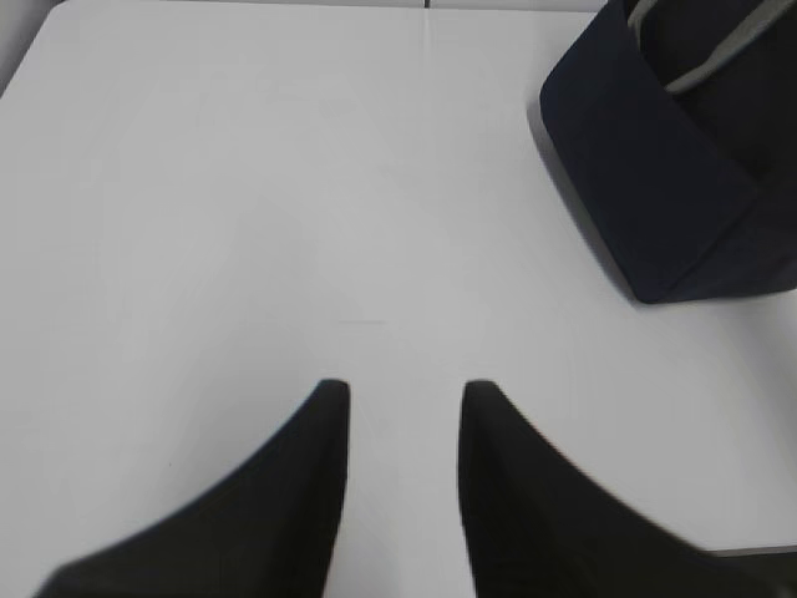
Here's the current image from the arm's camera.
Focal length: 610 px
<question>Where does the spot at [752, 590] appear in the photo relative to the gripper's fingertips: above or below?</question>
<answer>Below.</answer>
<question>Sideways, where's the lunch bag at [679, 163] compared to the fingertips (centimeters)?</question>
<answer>Right: 17.7 cm.</answer>
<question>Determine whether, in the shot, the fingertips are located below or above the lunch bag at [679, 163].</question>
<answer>Below.</answer>
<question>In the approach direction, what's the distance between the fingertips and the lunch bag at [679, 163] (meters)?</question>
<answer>0.297 m.</answer>
